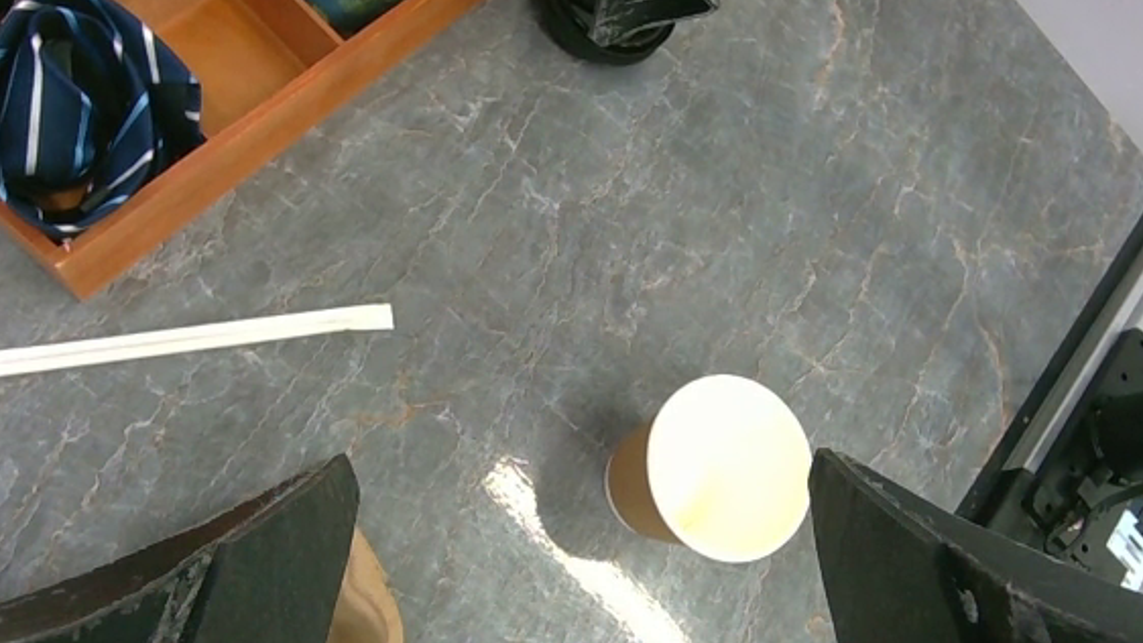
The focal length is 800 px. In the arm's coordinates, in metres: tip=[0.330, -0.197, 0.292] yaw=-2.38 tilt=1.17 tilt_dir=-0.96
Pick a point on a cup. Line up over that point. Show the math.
Cup: at (710, 475)
Spot straight below the gripper: (413, 551)
Error right in the image ≈ 0.129 m
Error up in the image ≈ 0.033 m
Image right, in the arm's axes = (cos(yaw), sin(yaw)) = (cos(-2.38), sin(-2.38)) = (-0.724, -0.690)
Image up, in the arm's axes = (-sin(yaw), cos(yaw)) = (0.690, -0.724)
Move = error right * image right + error up * image up = 0.129 * (-0.724, -0.690) + 0.033 * (0.690, -0.724) = (-0.071, -0.113) m
New position = tip + move = (0.330, -0.197) + (-0.071, -0.113) = (0.259, -0.310) m
Length of the move = sqrt((-0.071)^2 + (-0.113)^2) = 0.133 m
Already lined up (within 0.02 m)? 0.133 >= 0.02, so no
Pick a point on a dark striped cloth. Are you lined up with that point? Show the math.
Dark striped cloth: at (82, 106)
Spot straight below the gripper: (413, 551)
Error right in the image ≈ -0.155 m
Error up in the image ≈ 0.178 m
Image right, in the arm's axes = (cos(yaw), sin(yaw)) = (cos(-2.38), sin(-2.38)) = (-0.724, -0.690)
Image up, in the arm's axes = (-sin(yaw), cos(yaw)) = (0.690, -0.724)
Move = error right * image right + error up * image up = -0.155 * (-0.724, -0.690) + 0.178 * (0.690, -0.724) = (0.235, -0.022) m
New position = tip + move = (0.330, -0.197) + (0.235, -0.022) = (0.565, -0.219) m
Length of the move = sqrt(0.235^2 + (-0.022)^2) = 0.236 m
Lined up (within 0.02 m)? 0.236 >= 0.02, so no
